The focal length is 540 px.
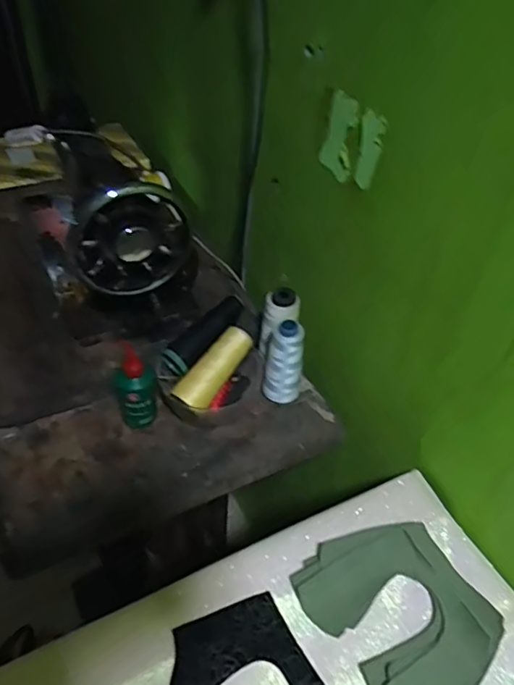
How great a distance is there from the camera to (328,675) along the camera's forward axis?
45.7cm

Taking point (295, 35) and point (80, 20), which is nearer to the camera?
point (295, 35)

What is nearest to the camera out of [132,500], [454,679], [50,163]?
[454,679]

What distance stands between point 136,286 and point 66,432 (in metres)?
0.187

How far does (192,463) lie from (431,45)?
467 millimetres

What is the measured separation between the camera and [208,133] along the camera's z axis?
1.174 meters

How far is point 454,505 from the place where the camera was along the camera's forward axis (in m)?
0.559

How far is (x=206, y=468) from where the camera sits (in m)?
0.601

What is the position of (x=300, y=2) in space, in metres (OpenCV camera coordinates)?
(0.043, -0.336, 0.535)

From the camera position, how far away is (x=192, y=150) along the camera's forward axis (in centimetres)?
117.9

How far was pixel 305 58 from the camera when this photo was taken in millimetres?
569

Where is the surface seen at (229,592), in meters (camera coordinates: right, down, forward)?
(-0.025, 0.226, 0.490)

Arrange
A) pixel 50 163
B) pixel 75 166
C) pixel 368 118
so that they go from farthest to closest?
1. pixel 50 163
2. pixel 75 166
3. pixel 368 118

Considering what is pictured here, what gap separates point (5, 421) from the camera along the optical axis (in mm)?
617

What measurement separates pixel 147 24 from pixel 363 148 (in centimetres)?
66.6

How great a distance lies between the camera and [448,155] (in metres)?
0.456

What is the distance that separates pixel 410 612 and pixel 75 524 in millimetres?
337

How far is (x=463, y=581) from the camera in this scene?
0.507 metres

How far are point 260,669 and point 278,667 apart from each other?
0.59 inches

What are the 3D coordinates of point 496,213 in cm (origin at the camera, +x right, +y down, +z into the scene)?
(18.6, -10.0, 42.0)

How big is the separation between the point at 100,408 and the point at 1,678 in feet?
0.947

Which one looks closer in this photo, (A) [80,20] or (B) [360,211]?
(B) [360,211]

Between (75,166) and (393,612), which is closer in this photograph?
(393,612)
